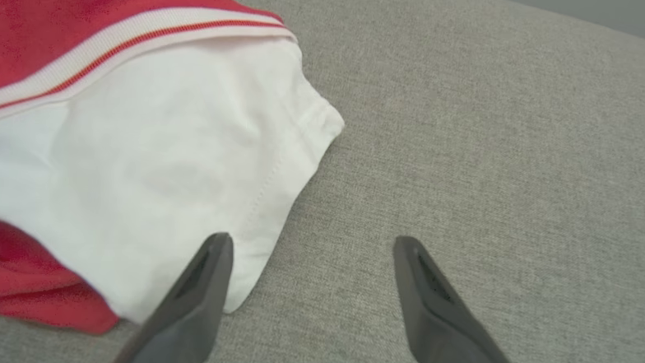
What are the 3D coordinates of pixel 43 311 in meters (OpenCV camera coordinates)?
(-0.099, 0.046, 0.133)

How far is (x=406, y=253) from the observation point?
96mm

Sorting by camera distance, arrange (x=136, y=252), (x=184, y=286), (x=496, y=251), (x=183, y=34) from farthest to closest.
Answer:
(x=496, y=251) → (x=183, y=34) → (x=136, y=252) → (x=184, y=286)

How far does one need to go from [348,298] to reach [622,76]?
27.1cm

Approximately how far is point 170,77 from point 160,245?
64 mm

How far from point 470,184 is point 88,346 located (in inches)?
7.06

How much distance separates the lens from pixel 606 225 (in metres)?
0.205

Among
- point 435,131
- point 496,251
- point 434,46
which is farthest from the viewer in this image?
point 434,46

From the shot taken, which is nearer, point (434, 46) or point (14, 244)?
point (14, 244)

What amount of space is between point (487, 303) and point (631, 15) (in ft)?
1.817

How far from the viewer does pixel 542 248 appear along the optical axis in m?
0.188

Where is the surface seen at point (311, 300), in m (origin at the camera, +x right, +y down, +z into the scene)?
(-0.004, 0.047, 0.155)

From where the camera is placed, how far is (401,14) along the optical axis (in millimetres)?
296

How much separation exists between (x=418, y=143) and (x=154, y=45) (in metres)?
0.133

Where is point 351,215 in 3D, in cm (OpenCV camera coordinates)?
(1.3, 1.5, 18.0)

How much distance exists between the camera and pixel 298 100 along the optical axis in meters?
0.173

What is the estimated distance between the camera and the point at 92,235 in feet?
0.398

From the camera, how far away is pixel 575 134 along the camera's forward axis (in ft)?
0.793

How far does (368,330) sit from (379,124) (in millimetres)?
109

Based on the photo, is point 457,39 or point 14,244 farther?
point 457,39

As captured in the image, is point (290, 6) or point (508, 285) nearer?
point (508, 285)

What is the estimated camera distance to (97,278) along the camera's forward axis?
0.116 metres

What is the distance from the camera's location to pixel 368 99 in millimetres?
228
